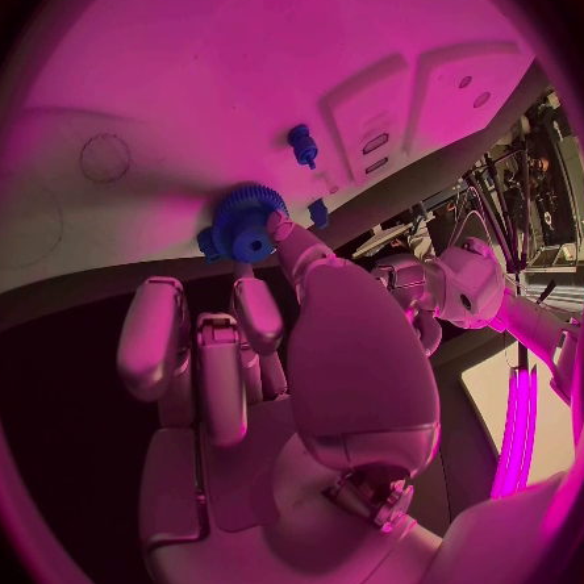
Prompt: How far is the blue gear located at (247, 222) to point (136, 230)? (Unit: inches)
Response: 3.1 inches or so.

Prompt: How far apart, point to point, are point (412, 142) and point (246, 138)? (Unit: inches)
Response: Best guess: 6.2 inches.

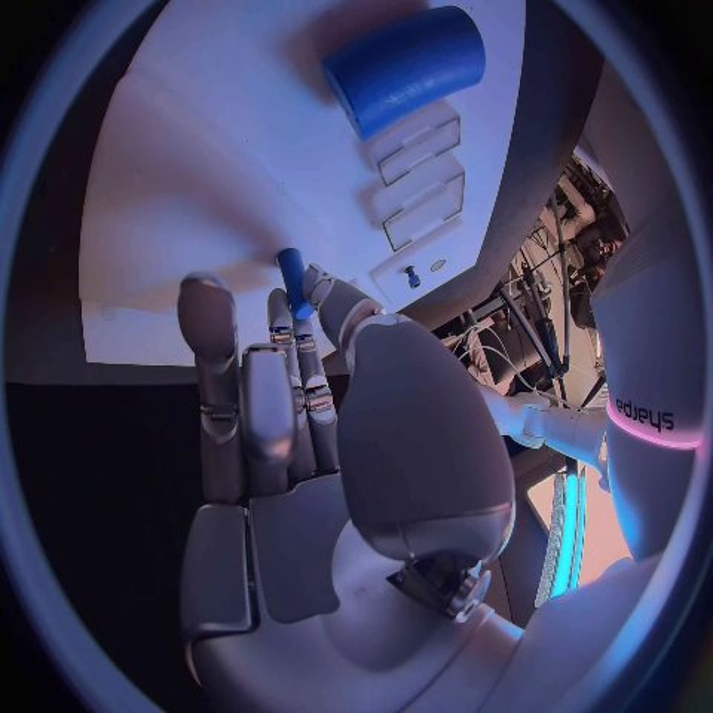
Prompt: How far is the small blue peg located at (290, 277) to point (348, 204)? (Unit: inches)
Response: 2.3 inches or so.

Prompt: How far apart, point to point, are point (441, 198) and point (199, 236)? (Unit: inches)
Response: Best guess: 6.4 inches.

